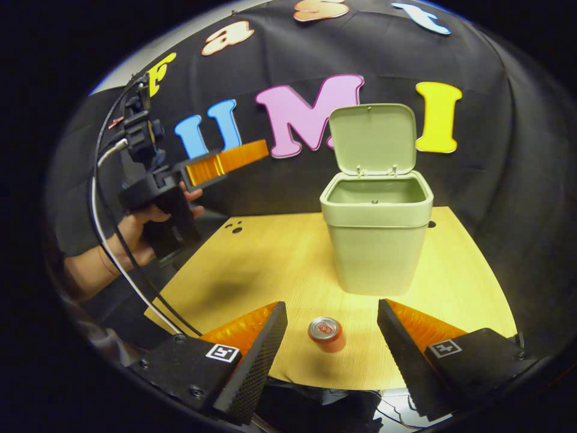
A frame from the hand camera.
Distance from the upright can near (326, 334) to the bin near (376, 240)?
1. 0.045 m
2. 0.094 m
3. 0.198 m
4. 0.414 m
3. 0.198 m
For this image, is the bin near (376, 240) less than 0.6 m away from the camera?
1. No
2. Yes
2. Yes
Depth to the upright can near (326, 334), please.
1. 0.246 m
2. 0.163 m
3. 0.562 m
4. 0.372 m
1. 0.246 m
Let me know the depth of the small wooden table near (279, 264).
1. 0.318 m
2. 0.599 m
2. 0.599 m
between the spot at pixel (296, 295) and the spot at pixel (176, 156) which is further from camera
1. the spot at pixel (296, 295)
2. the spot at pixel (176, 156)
2. the spot at pixel (176, 156)
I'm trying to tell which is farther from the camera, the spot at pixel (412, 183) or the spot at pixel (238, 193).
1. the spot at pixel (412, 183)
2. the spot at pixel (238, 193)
2. the spot at pixel (238, 193)
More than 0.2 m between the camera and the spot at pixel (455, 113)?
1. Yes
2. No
1. Yes
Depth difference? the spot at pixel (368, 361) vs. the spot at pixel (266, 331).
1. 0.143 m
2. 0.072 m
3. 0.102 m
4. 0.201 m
1. 0.143 m
